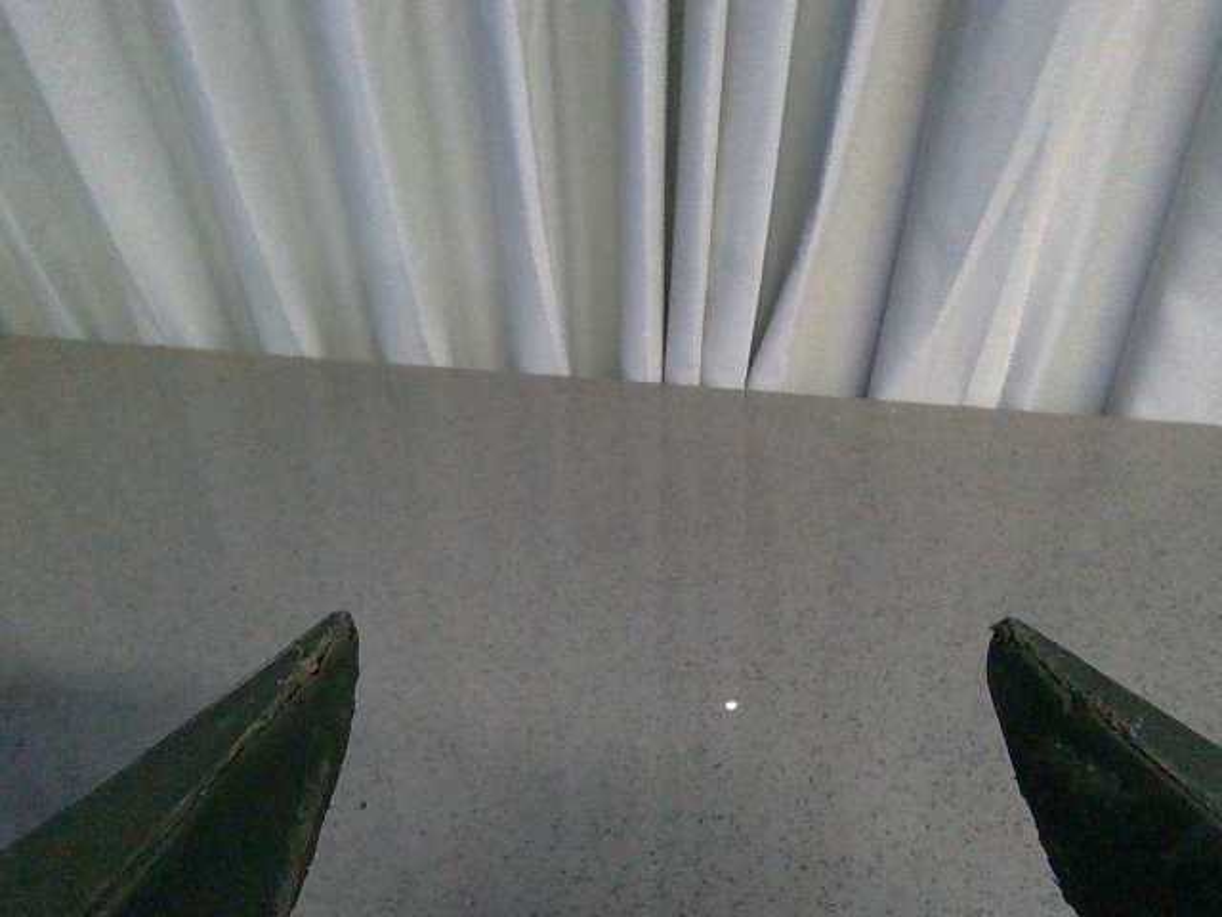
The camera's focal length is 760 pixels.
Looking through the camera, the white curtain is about 512mm away.
